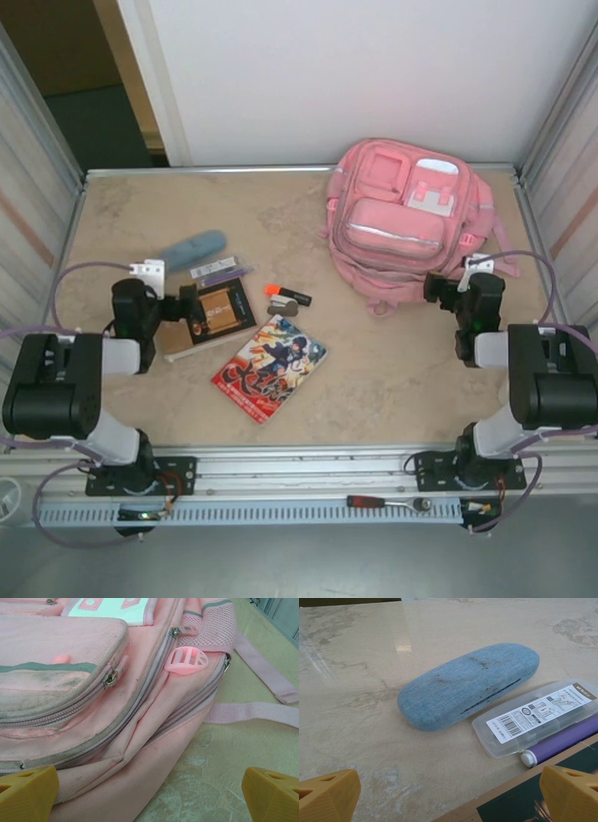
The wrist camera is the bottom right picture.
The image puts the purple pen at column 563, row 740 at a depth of 6.0 inches.
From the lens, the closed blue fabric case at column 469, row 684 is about 6.4 inches away.
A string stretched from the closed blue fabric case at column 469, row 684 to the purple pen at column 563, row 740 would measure 3.6 inches.
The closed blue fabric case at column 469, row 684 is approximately 2.3 inches in width.
